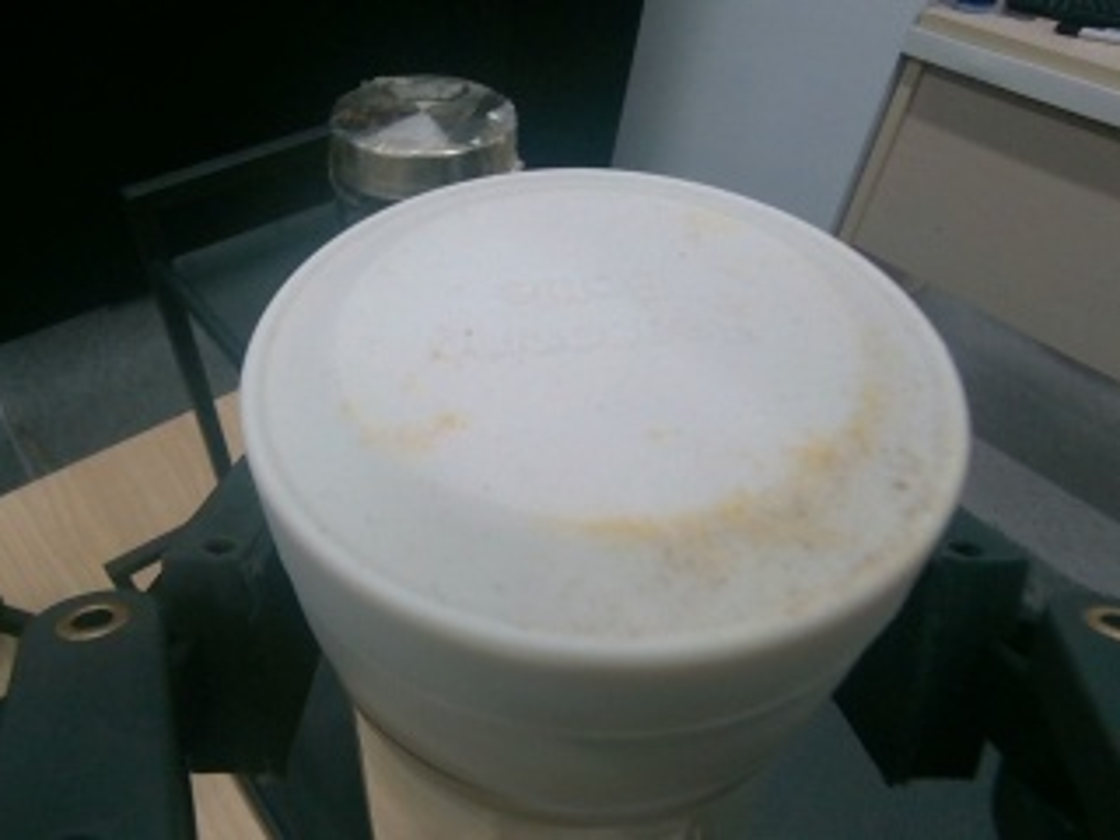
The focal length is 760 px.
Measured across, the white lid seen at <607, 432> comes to 0.061 m.
